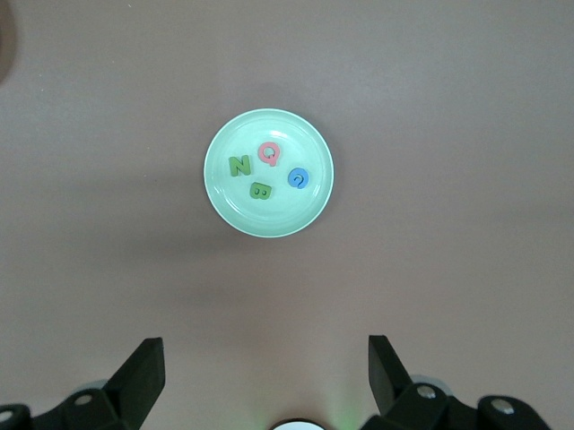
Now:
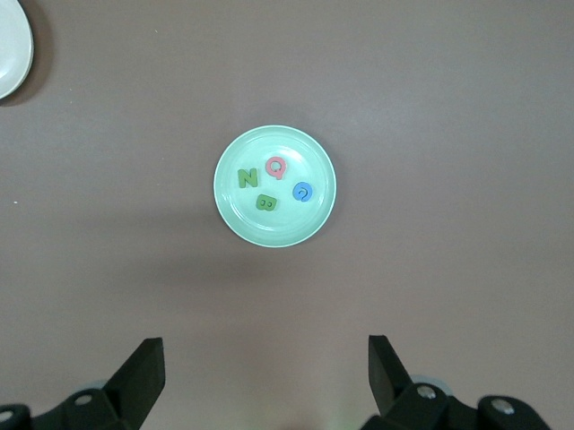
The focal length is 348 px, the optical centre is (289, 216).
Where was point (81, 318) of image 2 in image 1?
[76, 315]
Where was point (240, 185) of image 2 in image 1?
[232, 174]
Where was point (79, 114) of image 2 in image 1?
[53, 102]
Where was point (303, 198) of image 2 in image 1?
[299, 185]
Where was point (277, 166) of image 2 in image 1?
[270, 151]
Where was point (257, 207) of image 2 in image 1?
[252, 196]
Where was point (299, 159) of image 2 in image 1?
[293, 143]
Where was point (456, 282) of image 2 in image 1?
[459, 265]
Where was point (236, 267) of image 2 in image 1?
[232, 258]
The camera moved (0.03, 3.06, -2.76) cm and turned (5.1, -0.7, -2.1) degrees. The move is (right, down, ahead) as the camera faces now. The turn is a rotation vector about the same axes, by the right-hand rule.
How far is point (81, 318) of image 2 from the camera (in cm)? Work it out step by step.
Match in image 1: (76, 315)
Lens distortion: small
With the camera's turn undone = (76, 315) rotated by (-5.1, 0.7, 2.1) degrees = (72, 340)
Parallax in y = 340 - 318 = 22 px
Pixels from centre = 340 - 216 = 124 px
Depth = (focal length * move down - pixels from centre * move ahead) / parallax = (348 * 3.06 - 124 * (-2.76)) / 22 = (1064.88 - (-342.24)) / 22 = 1407.12 / 22 = 64.0 cm
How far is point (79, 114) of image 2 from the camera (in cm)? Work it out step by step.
Match in image 1: (53, 102)
Lens distortion: small
With the camera's turn undone = (53, 102) rotated by (-5.1, 0.7, 2.1) degrees = (69, 128)
Parallax in y = 128 - 114 = 14 px
Pixels from centre = 128 - 216 = -88 px
Depth = (focal length * move down - pixels from centre * move ahead) / parallax = (348 * 3.06 - (-88) * (-2.76)) / 14 = (1064.88 - 242.88) / 14 = 822 / 14 = 58.7 cm
